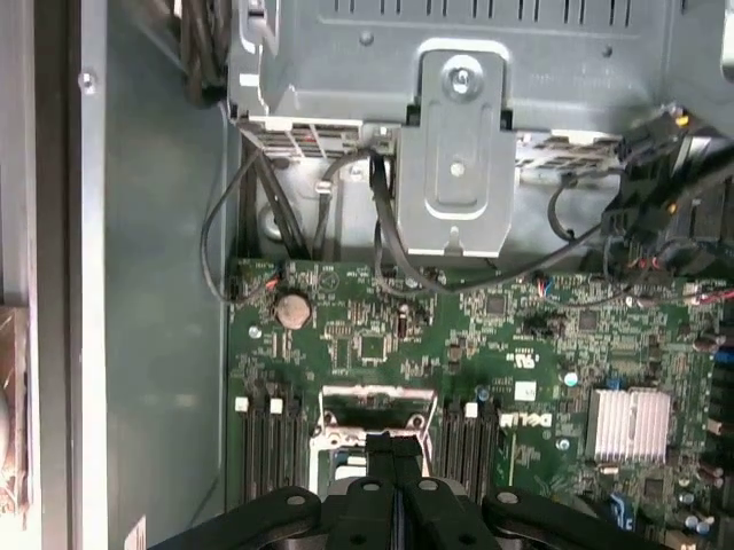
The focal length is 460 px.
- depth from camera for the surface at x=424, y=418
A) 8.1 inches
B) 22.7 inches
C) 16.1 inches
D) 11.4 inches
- D)
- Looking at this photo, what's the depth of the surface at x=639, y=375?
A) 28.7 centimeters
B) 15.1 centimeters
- A)
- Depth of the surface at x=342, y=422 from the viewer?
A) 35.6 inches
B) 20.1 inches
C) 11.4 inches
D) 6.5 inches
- C)
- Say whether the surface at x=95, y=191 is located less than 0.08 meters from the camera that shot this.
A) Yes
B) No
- B)
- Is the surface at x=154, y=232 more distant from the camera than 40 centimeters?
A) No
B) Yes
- A)
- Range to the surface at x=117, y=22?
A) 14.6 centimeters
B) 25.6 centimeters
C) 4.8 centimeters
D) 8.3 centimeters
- A)
